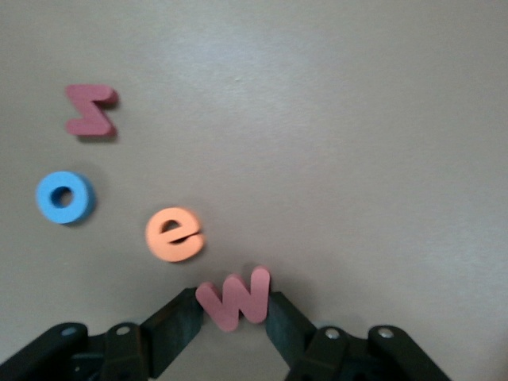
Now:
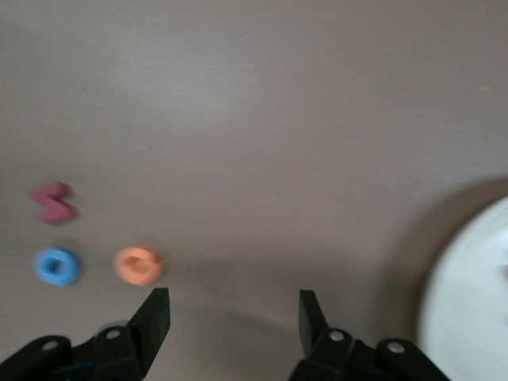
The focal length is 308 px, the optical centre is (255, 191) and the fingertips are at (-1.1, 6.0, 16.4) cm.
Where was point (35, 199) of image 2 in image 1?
[71, 99]
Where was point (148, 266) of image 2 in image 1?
[183, 235]
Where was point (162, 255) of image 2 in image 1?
[205, 226]
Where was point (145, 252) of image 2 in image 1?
[187, 215]
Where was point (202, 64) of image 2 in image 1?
out of view
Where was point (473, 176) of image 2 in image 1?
out of view
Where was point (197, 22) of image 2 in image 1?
out of view
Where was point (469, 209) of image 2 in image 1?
out of view
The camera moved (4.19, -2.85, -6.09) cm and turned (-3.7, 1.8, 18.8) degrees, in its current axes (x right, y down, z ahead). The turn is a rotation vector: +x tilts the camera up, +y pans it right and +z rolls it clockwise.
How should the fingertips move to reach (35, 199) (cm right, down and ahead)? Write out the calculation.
Match in image 1: (71, 99)
Lens distortion: small
With the camera's turn undone = (71, 99) rotated by (3.7, -1.8, -18.8) degrees = (31, 144)
Shift in y = 144 - 199 = -55 px
Pixels from centre = 144 - 191 = -47 px
Depth = (focal length · move down - pixels from centre · move ahead) / shift = (308 · (-2.85) - (-47) · (-6.09)) / (-55) = (-877.8 - 286.23) / (-55) = -1164.03 / (-55) = 21.2 cm
Right of the camera ≈ -15.4 cm
Down from the camera ≈ 0.5 cm
Offset = (right, down, depth) - fingertips = (-15.4, 0.5, 21.2) - (-1.1, 6.0, 16.4) = (-14.3, -5.5, 4.8) cm
Between the fingers? no
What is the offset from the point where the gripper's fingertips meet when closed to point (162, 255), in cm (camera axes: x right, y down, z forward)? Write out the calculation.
Match in image 1: (205, 226)
Lens distortion: small
With the camera's turn undone = (205, 226) rotated by (3.7, -1.8, -18.8) degrees = (206, 222)
Shift in x = 206 - 162 = 44 px
Pixels from centre = 206 - 255 = -49 px
Depth = (focal length · move right - pixels from centre · move ahead) / shift = (308 · 4.19 - (-49) · (-6.09)) / 44 = (1290.52 - 298.41) / 44 = 992.11 / 44 = 22.5 cm
Right of the camera = (x - centre x) · depth / focal length = (162 - 255) · 22.5 / 308 = -6.8 cm
Down from the camera = (y - centre y) · depth / focal length = (255 - 191) · 22.5 / 308 = 4.7 cm
Offset = (right, down, depth) - fingertips = (-6.8, 4.7, 22.5) - (-1.1, 6.0, 16.4) = (-5.7, -1.3, 6.1) cm
Between the fingers? no
